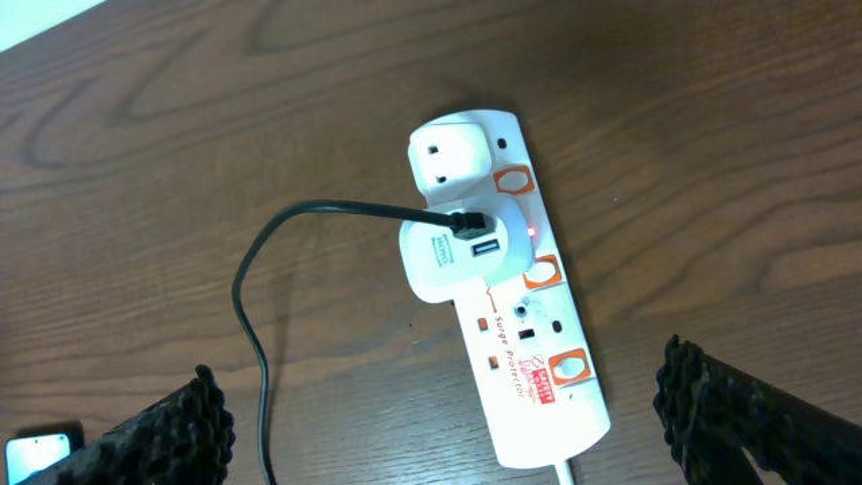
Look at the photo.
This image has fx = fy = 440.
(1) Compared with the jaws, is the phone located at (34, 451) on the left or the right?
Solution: Left
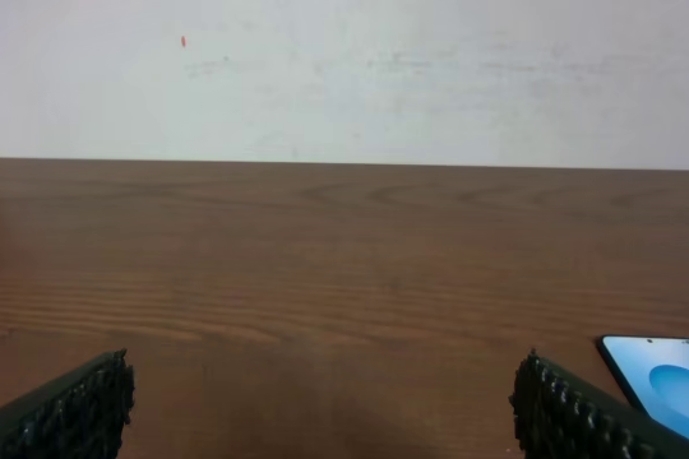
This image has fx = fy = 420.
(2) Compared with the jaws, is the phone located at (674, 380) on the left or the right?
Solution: Right
